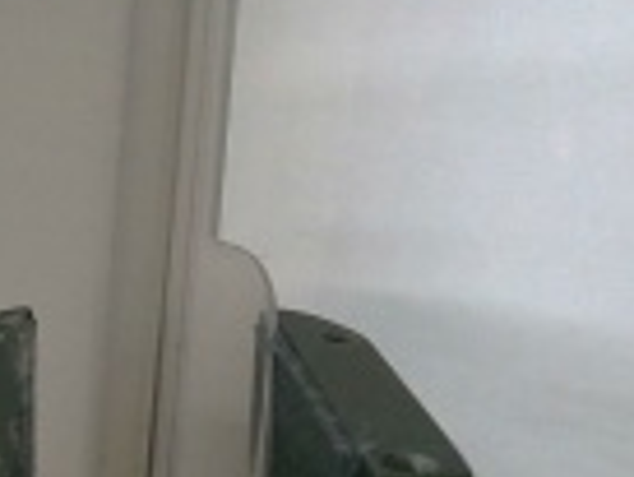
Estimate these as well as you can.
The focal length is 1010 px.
Estimate, in the real 3D scene, the distance from the surface at (303,94) to the surface at (330,34). Answer in cm. Round it.
=> 1
Let me know the depth of the surface at (303,266). Answer in cm. Round it.
=> 13
depth of the surface at (483,409)
Answer in cm. Round it.
=> 11
Tell me how far into the scene the surface at (279,39) sits, measured from the camera. Answer in cm. Round it.
=> 15
Find the depth of the surface at (330,34). Answer in cm. Round it.
=> 14
